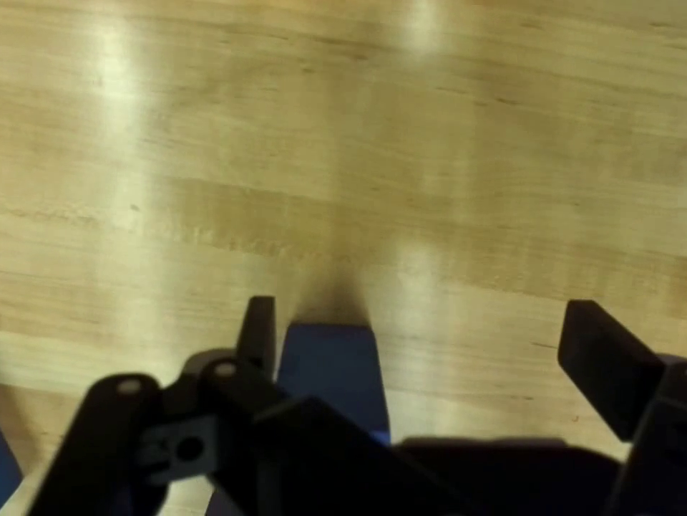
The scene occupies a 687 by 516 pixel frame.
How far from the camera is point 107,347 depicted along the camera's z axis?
0.231 m

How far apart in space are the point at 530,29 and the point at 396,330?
0.420ft

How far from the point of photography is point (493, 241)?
8.57 inches

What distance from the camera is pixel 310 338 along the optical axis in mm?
211

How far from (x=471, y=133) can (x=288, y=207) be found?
0.078 m

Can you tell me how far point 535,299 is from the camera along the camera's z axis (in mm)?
225

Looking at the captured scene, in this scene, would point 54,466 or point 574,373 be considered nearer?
point 54,466

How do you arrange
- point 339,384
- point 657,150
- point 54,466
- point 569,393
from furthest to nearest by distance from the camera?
point 569,393
point 657,150
point 339,384
point 54,466

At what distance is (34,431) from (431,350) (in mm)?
190

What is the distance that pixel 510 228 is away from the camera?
8.52 inches

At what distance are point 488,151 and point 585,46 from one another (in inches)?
1.98

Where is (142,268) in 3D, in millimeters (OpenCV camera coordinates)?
(-86, 4, 221)

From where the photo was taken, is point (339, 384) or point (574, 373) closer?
point (574, 373)

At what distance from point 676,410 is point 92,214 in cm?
20.7

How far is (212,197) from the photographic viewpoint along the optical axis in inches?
8.37

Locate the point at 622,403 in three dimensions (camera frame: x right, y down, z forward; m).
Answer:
(0.068, 0.036, 0.132)

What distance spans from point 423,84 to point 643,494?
161 millimetres

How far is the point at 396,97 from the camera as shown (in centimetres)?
20.3

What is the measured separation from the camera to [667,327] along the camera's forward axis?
22.9 centimetres

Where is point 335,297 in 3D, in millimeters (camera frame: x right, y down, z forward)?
(-3, 17, 224)

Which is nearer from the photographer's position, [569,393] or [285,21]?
[285,21]

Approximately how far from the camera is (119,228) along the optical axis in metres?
0.216

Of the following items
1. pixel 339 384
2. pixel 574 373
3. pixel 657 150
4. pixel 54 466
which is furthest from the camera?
pixel 657 150
